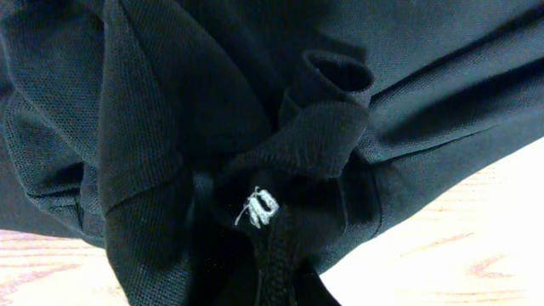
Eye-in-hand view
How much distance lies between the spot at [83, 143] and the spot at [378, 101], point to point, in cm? 13.8 cm
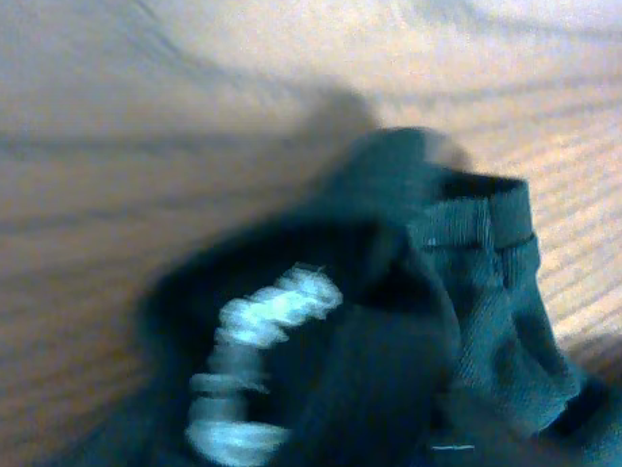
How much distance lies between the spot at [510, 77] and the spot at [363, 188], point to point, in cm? 8.7 cm
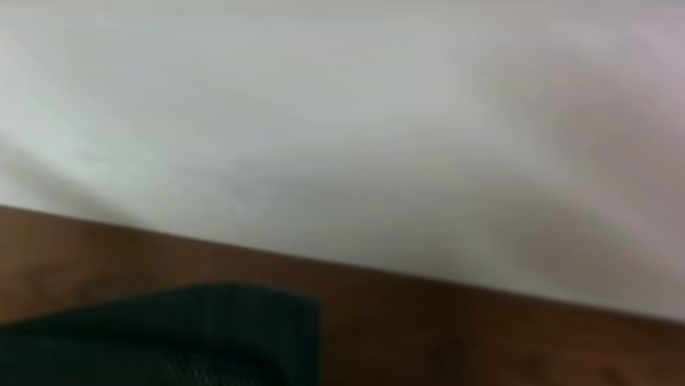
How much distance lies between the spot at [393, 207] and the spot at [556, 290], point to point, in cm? 20.3 cm
